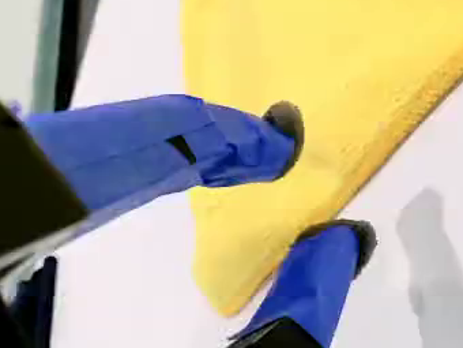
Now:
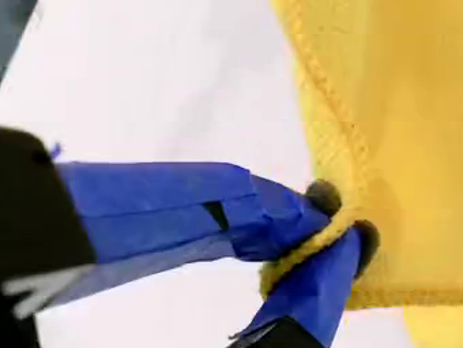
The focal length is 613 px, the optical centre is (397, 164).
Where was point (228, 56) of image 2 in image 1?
[153, 36]
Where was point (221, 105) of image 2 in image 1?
[146, 84]
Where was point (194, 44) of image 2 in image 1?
[139, 34]
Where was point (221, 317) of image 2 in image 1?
[119, 288]
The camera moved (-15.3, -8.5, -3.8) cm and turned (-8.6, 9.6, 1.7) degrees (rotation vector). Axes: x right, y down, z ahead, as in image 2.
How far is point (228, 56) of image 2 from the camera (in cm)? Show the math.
Match in image 1: (153, 36)
Lens distortion: small
Without the rotation = (153, 36) rotated by (8.6, -9.6, -1.7) degrees = (3, -71)
Parallax in x = 3 − 228 = -225 px
Pixels from centre = 3 − 397 = -394 px
Depth = (focal length × move right − pixels from centre × move ahead) ÷ parallax = (613 × (-15.3) − (-394) × (-3.8)) ÷ (-225) = (-9378.9 − 1497.2) ÷ (-225) = -10876.1 ÷ (-225) = 48.3 cm
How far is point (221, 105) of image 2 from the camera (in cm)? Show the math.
Match in image 1: (146, 84)
Lens distortion: small
Without the rotation = (146, 84) rotated by (8.6, -9.6, -1.7) degrees = (1, -14)
Parallax in x = 1 − 221 = -220 px
Pixels from centre = 1 − 397 = -396 px
Depth = (focal length × move right − pixels from centre × move ahead) ÷ parallax = (613 × (-15.3) − (-396) × (-3.8)) ÷ (-220) = (-9378.9 − 1504.8) ÷ (-220) = -10883.7 ÷ (-220) = 49.5 cm
